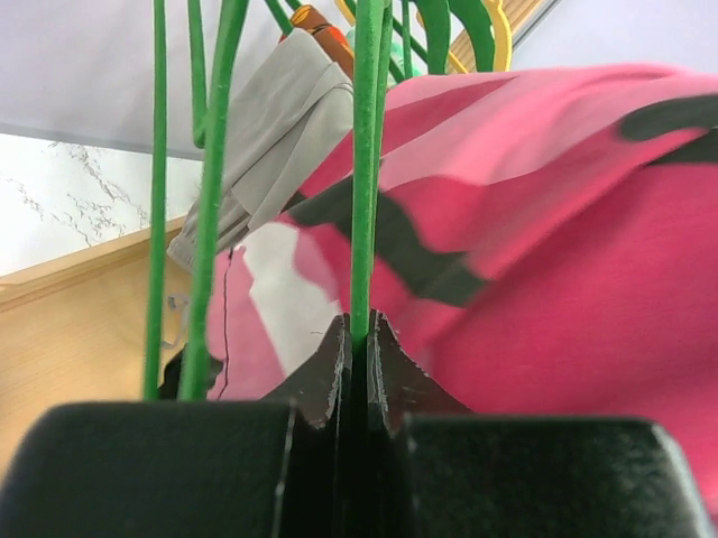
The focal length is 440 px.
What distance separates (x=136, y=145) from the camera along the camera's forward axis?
72.0 cm

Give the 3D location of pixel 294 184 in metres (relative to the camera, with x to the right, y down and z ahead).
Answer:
(-0.063, -0.077, 0.390)

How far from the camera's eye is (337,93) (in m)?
0.38

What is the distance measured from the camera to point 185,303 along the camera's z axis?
59.7cm

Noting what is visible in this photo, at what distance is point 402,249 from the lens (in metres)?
0.17

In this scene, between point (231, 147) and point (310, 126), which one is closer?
point (310, 126)

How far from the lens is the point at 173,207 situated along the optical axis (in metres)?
0.69

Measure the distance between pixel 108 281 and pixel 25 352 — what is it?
0.12 m

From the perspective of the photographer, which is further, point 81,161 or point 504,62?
point 81,161

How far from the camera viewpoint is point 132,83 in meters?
0.64

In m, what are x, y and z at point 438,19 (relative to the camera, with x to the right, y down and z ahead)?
(0.054, -0.188, 0.326)

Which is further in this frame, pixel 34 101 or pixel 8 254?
pixel 34 101

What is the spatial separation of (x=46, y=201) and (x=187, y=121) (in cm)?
26.0

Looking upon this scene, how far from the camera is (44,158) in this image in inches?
23.73

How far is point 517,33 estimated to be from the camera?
85.2 cm

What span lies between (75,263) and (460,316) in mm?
503

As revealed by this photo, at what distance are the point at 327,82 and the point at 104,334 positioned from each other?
0.39 m
